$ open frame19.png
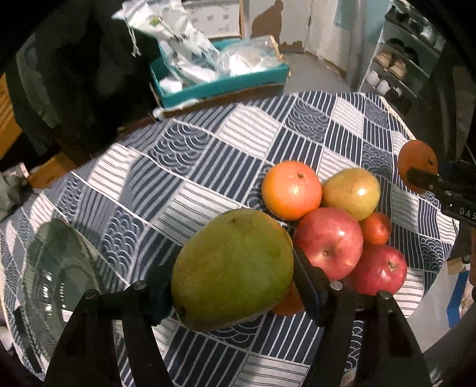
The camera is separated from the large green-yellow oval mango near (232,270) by seven centimetres.
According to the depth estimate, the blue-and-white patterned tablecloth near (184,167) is twenty-two centimetres from the camera.
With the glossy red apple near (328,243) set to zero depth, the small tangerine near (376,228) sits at three centimetres.
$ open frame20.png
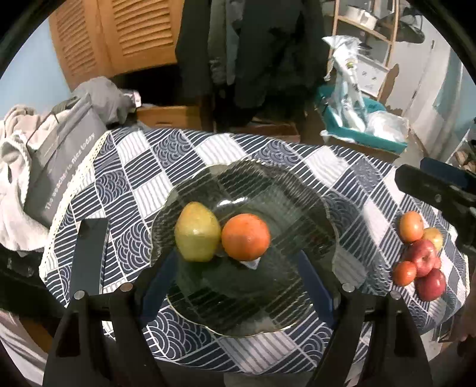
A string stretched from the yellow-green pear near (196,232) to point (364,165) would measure thirty-six centimetres.
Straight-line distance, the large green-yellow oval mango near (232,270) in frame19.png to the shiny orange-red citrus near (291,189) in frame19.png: twelve centimetres.
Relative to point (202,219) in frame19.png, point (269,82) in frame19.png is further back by twenty-one centimetres.
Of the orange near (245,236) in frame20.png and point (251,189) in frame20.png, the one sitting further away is point (251,189) in frame20.png.
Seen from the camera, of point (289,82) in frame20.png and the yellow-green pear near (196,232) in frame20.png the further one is point (289,82) in frame20.png.
